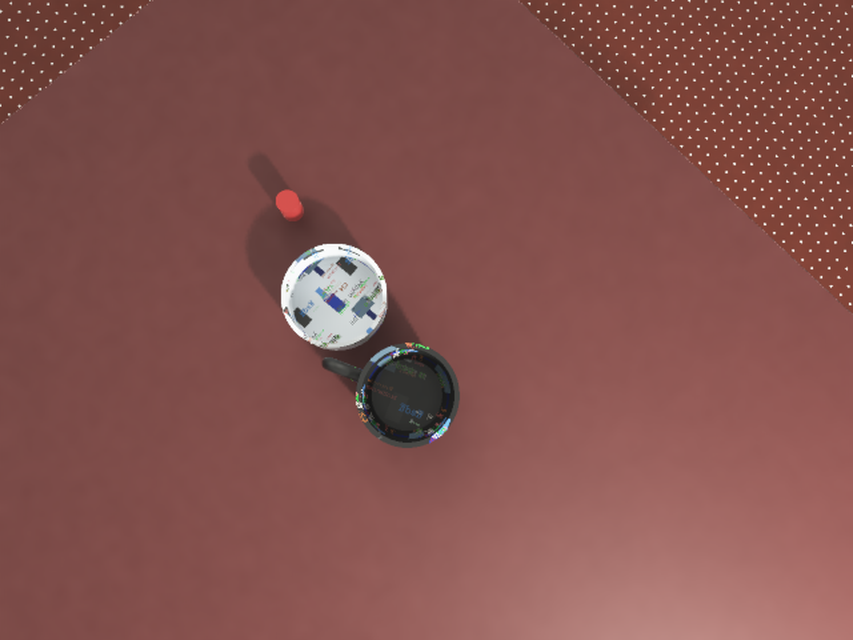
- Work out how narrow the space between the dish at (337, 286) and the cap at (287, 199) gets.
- 0.037 metres
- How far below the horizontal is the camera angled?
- 82 degrees
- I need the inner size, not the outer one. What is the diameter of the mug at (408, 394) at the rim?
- 0.067 metres
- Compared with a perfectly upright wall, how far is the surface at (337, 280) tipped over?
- 90 degrees
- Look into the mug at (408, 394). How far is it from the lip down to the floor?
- 0.054 metres
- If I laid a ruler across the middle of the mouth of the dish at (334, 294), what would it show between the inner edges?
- 0.076 metres
